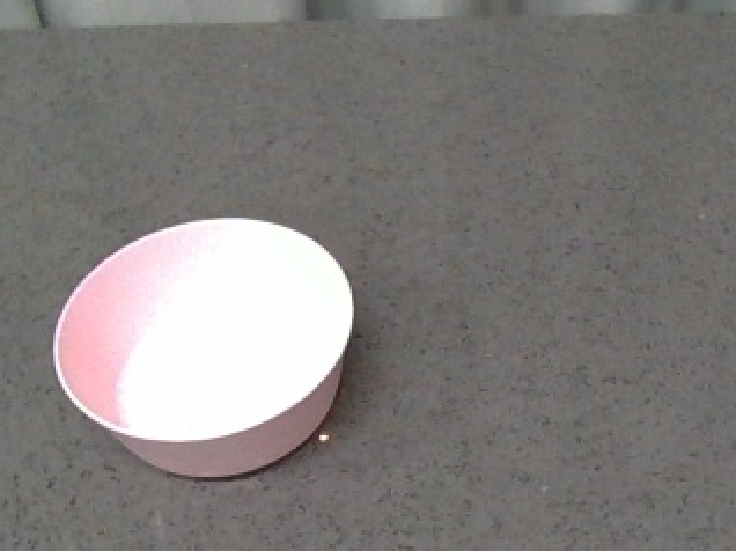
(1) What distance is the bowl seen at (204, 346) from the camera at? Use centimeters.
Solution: Looks like 43.4 cm.
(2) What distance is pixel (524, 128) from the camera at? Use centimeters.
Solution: Looks like 54.2 cm.
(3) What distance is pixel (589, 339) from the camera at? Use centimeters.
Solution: Looks like 42.1 cm.
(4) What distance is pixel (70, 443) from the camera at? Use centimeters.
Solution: Looks like 40.0 cm.
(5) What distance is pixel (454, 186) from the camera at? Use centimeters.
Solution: Looks like 50.8 cm.
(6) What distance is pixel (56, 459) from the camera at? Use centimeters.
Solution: Looks like 39.5 cm.
